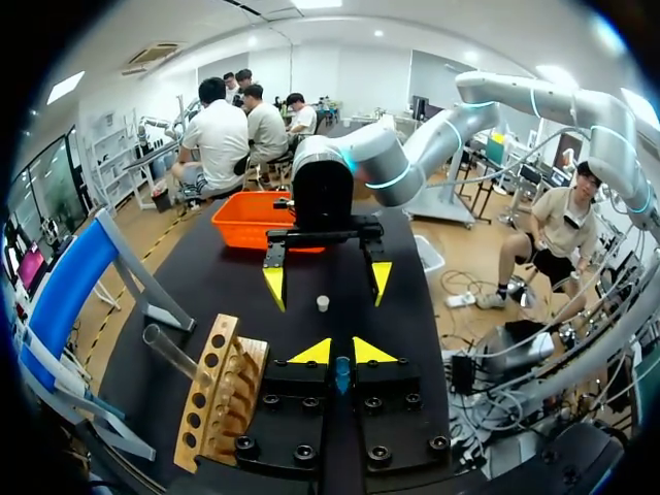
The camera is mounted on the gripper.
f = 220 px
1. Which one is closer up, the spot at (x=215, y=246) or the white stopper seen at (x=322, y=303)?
The white stopper seen at (x=322, y=303)
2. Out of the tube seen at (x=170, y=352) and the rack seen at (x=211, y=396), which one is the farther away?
The rack
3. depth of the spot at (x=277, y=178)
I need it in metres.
Around 2.622 m
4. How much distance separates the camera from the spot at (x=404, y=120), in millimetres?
Around 3814 mm
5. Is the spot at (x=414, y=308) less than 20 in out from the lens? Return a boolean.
True
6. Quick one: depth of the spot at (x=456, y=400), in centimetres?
Around 79.8 cm
